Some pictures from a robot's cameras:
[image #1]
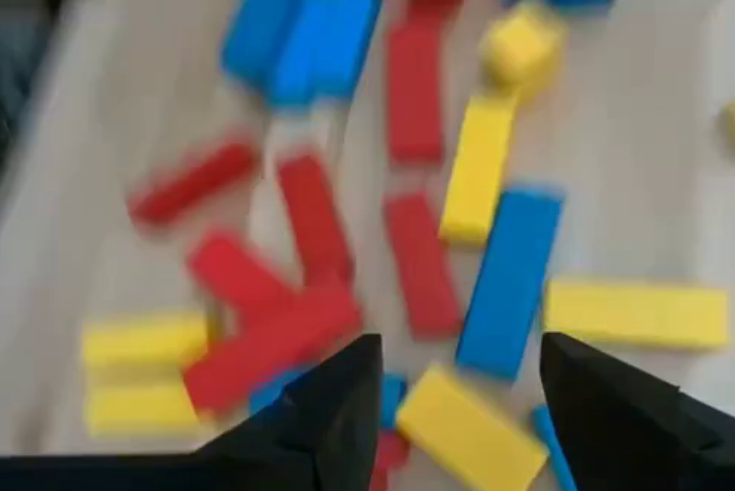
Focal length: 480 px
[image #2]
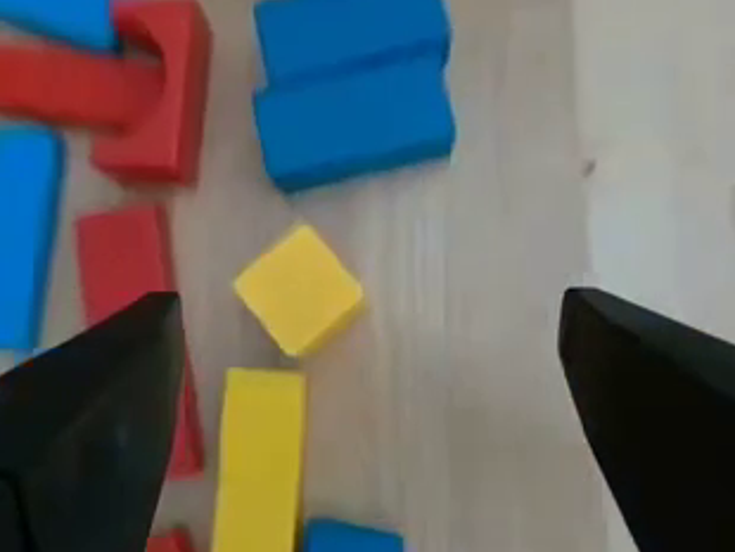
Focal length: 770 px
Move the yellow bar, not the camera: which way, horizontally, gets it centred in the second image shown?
right
